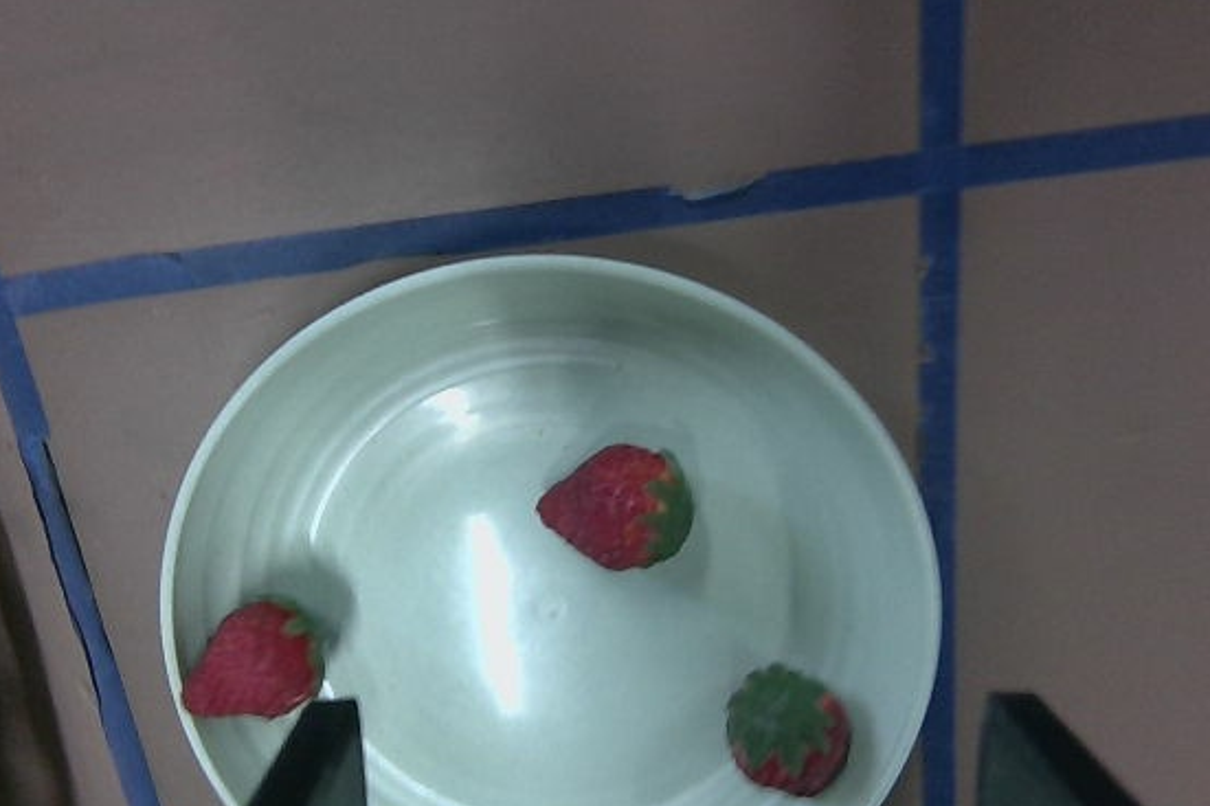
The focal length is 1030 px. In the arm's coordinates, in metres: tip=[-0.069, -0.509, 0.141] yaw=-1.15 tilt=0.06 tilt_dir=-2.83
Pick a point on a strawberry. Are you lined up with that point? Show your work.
Strawberry: at (624, 508)
Where the gripper would land: (654, 539)
Offset right in the image ≈ -0.007 m
Offset up in the image ≈ 0.008 m
Image right, in the arm's axes = (cos(yaw), sin(yaw)) = (cos(-1.15), sin(-1.15)) = (0.408, -0.913)
Image up, in the arm's axes = (-sin(yaw), cos(yaw)) = (0.913, 0.408)
Move = offset right * image right + offset up * image up = -0.007 * (0.408, -0.913) + 0.008 * (0.913, 0.408) = (0.004, 0.010) m
Target = tip + move = (-0.069, -0.509) + (0.004, 0.010) = (-0.065, -0.499) m
Distance to move = sqrt(0.004^2 + 0.010^2) = 0.011 m
Lined up (within 0.02 m)? 0.011 < 0.02, so yes
